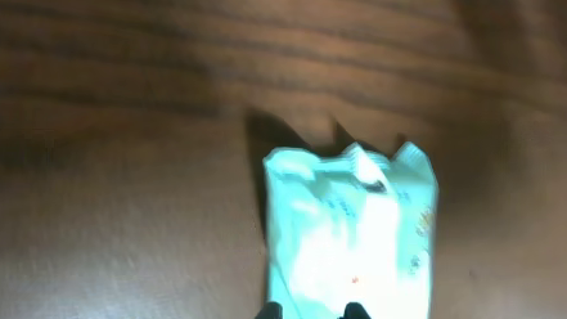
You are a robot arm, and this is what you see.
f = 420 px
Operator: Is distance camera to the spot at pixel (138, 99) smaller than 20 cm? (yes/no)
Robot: Yes.
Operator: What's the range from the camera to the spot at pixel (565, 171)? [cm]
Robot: 25.9
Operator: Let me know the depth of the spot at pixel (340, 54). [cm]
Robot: 17.9
